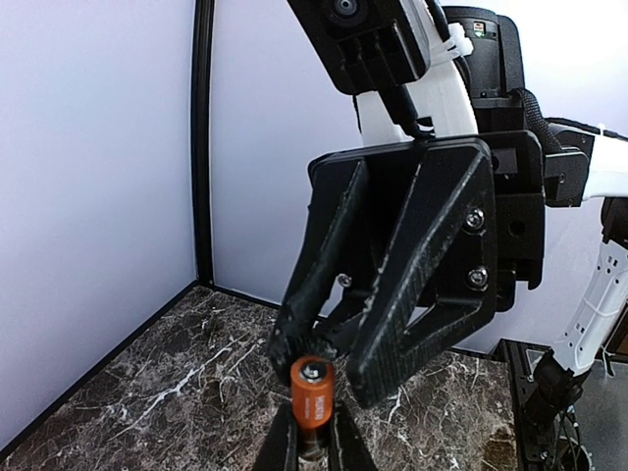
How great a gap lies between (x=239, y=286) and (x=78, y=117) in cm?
55.1

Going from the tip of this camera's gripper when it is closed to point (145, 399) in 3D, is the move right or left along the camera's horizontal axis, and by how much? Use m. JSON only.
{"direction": "left", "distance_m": 0.259}

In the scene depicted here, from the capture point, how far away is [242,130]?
0.68 metres

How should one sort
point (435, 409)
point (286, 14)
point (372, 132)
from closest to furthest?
1. point (372, 132)
2. point (435, 409)
3. point (286, 14)

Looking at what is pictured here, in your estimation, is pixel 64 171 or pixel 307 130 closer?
pixel 64 171

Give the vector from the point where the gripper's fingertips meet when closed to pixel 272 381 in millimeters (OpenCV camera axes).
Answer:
(-59, 187, 435)

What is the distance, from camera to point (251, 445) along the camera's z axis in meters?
0.41

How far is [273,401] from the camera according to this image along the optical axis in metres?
0.49

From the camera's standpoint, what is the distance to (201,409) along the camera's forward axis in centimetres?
45.6

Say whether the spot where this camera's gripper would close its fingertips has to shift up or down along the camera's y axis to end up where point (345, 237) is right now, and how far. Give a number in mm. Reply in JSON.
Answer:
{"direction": "up", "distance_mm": 54}

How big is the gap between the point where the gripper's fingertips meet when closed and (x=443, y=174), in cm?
8.2

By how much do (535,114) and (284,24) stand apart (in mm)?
546

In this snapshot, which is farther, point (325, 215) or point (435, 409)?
point (435, 409)

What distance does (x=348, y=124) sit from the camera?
59.7cm

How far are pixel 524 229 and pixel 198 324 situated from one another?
0.64 metres

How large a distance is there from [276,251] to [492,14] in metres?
0.66

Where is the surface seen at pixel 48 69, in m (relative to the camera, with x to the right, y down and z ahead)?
(-0.356, -0.232, 0.330)

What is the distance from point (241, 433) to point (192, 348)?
0.20 metres

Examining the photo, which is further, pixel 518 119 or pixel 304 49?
pixel 304 49

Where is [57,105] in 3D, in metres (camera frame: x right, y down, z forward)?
(-0.354, -0.187, 0.363)

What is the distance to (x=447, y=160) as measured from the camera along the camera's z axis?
96mm

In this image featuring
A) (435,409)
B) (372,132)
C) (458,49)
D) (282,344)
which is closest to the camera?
(282,344)

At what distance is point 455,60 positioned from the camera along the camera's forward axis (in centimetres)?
11.0

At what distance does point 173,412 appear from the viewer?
442 millimetres

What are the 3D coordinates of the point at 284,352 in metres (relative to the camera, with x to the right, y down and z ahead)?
(-0.006, 0.029, 0.081)

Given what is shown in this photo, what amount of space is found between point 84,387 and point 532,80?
926mm

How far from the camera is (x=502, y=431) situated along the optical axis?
42.5 centimetres
